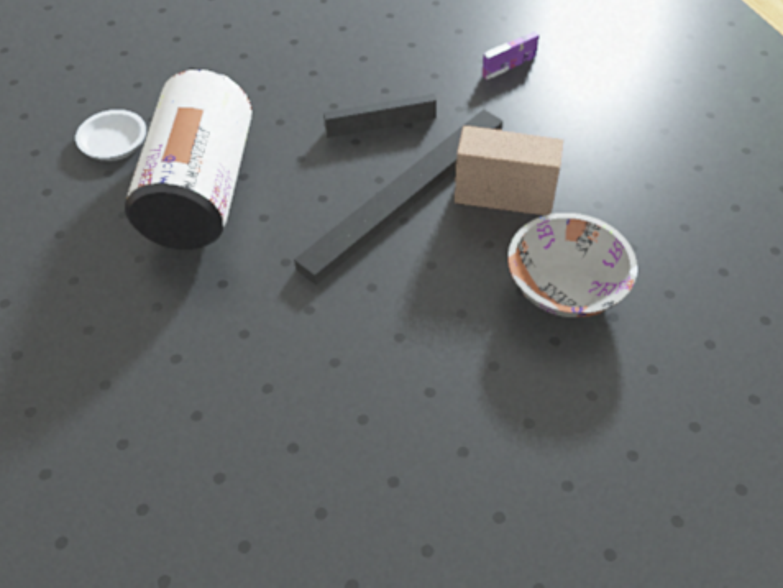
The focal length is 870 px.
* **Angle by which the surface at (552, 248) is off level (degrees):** 48
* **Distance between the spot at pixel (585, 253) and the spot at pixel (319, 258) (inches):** 7.2
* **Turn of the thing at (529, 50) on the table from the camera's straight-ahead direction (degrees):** 58
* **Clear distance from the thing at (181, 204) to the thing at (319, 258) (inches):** 2.1
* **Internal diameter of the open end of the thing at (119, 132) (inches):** 1.8
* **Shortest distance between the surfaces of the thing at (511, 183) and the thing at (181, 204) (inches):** 6.1
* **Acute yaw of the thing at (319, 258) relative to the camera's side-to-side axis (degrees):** 48
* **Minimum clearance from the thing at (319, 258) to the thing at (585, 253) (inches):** 3.6
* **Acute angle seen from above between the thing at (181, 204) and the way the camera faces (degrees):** 5
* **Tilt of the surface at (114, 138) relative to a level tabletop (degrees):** 0
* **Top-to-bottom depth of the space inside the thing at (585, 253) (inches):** 1.1
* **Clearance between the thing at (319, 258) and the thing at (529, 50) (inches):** 1.9
